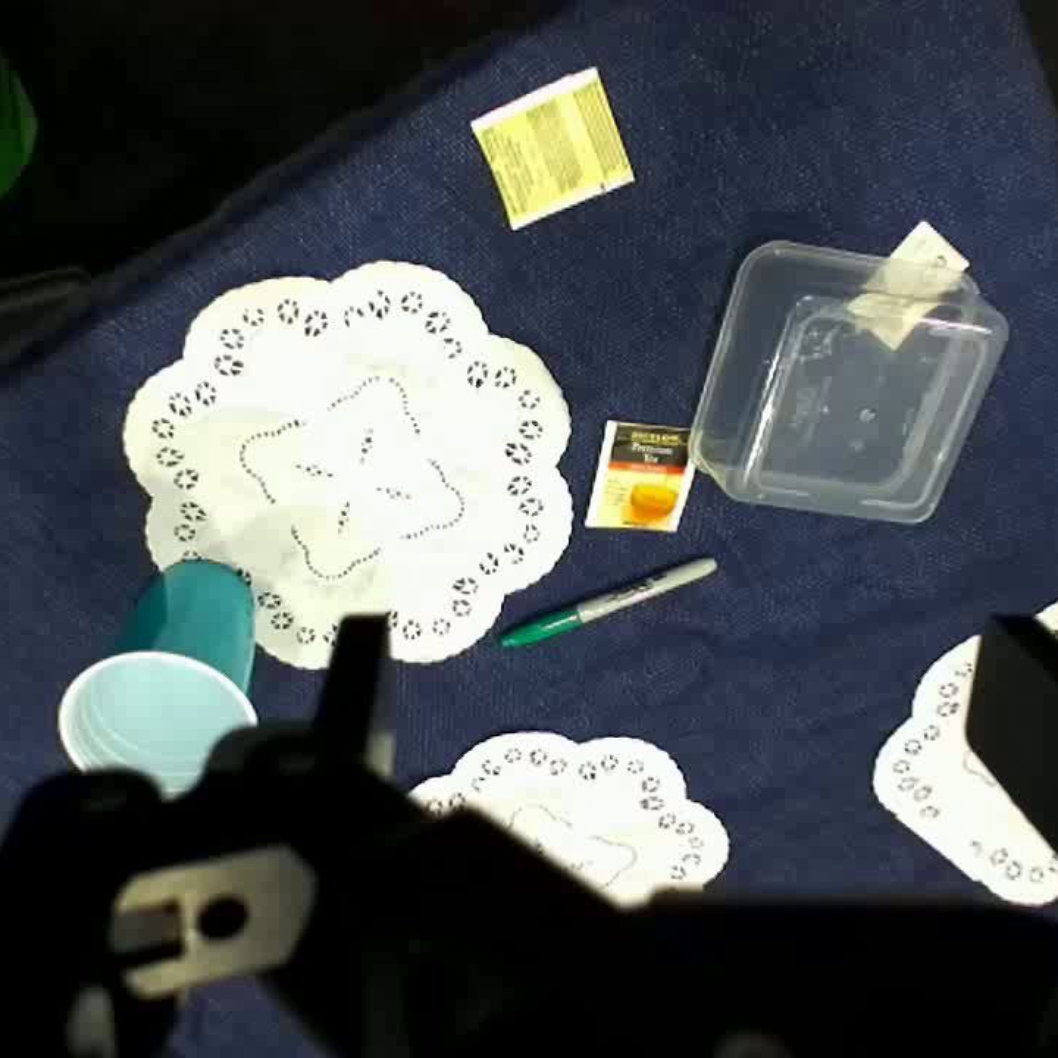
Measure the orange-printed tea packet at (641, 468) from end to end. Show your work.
Actual span ≈ 6.3 cm
Edges: (636, 530), (645, 424)
Span in the image = √((645 - 636)² + (530 - 424)²) = 106 px
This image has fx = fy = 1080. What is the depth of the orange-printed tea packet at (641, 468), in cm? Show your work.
Distance from the camera = focal length × actual span / span in the image = 1080 × 6.3 / 106 = 64.2 cm
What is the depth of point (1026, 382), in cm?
59.7
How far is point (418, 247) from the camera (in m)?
0.540
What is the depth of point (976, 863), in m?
0.773
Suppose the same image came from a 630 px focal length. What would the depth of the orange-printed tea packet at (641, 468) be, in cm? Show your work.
Distance from the camera = focal length × actual span / span in the image = 630 × 6.3 / 106 = 37.4 cm
